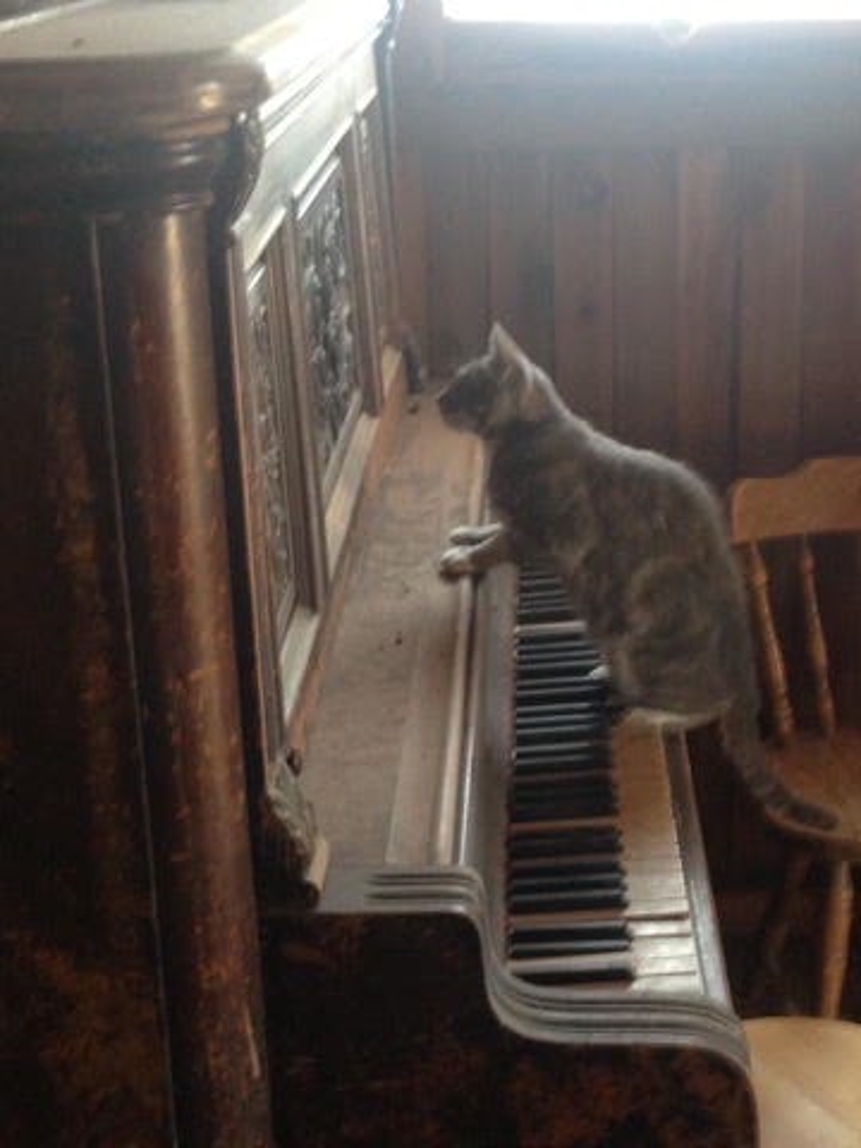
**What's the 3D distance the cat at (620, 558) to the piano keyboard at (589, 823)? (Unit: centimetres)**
34.8

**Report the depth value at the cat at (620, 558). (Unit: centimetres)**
290.0

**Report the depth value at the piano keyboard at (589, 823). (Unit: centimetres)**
266.2

